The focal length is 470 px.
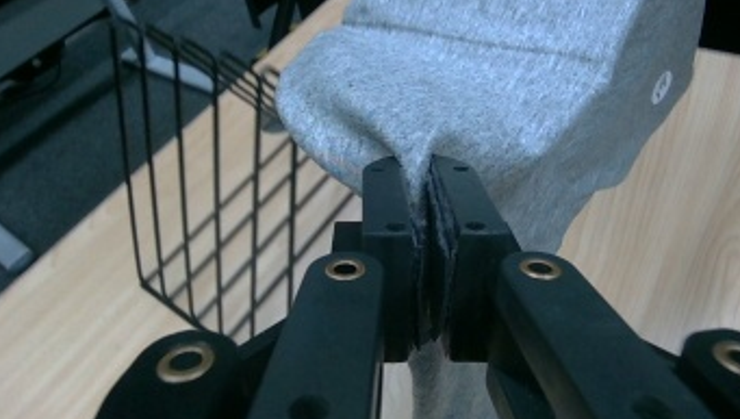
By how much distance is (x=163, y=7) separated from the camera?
6.640ft

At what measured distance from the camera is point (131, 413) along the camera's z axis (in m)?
0.052

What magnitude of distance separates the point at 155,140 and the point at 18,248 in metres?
0.474

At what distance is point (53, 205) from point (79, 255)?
118.5cm

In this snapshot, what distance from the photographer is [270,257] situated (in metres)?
0.385

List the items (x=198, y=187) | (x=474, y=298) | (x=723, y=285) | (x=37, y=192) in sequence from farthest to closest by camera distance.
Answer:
(x=37, y=192)
(x=198, y=187)
(x=723, y=285)
(x=474, y=298)

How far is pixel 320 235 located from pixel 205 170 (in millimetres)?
144

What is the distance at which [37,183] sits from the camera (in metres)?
1.452

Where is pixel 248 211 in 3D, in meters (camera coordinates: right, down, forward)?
(-0.105, 0.002, 0.412)

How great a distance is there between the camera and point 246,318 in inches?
13.81

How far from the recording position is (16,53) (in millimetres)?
1398

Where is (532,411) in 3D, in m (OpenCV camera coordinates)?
(0.024, 0.030, 0.069)

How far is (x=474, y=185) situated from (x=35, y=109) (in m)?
2.030

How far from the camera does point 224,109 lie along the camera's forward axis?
0.504 m

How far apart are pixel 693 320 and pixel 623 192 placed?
0.110 metres

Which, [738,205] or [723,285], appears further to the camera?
[738,205]

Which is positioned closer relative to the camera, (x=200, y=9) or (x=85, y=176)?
(x=85, y=176)

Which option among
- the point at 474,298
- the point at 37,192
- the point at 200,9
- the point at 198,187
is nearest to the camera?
the point at 474,298

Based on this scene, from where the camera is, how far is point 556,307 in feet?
0.215

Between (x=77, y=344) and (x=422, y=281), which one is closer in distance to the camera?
(x=422, y=281)

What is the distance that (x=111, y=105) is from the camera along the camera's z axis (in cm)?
165.0

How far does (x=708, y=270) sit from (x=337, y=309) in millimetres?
349

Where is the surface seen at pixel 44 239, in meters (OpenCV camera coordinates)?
(-0.894, 0.084, 1.310)
